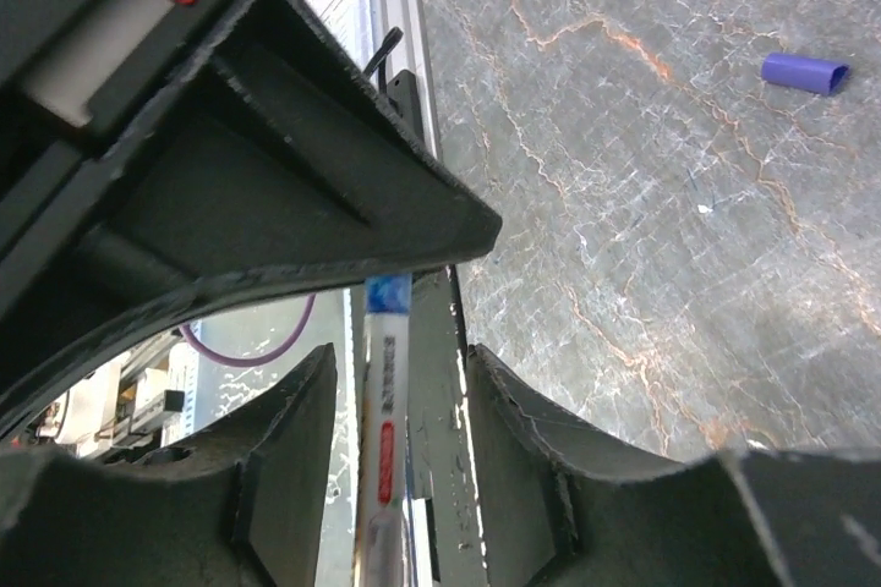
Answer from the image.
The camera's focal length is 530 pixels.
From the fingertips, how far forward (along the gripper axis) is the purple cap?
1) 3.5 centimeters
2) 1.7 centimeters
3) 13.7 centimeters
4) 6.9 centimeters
3) 13.7 centimeters
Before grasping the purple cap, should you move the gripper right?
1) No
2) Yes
2) Yes
